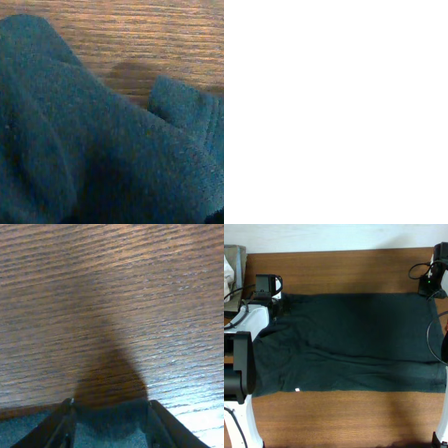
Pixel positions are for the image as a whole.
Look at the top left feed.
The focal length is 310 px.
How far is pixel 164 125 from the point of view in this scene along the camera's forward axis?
0.088 m

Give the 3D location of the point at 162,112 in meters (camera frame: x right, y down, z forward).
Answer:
(0.017, 0.000, 0.103)

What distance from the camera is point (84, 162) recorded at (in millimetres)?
93

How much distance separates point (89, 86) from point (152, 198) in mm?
39

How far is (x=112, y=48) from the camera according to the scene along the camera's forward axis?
0.378 ft

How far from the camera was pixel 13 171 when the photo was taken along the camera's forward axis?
0.324 ft

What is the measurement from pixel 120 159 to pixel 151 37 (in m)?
0.051

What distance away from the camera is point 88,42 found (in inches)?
4.56

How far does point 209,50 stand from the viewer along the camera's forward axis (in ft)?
0.375

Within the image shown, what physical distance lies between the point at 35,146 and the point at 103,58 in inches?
1.61

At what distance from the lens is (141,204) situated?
0.279 ft

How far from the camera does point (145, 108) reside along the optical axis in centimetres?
11.1

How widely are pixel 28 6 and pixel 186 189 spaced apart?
8.8cm

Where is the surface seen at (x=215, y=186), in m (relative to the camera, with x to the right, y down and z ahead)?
(0.029, 0.021, 0.082)

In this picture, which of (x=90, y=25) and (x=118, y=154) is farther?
(x=90, y=25)

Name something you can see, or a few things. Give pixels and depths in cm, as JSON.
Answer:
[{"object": "shirt", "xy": [120, 171], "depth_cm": 8.9}]

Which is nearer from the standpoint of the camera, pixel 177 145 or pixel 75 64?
pixel 177 145
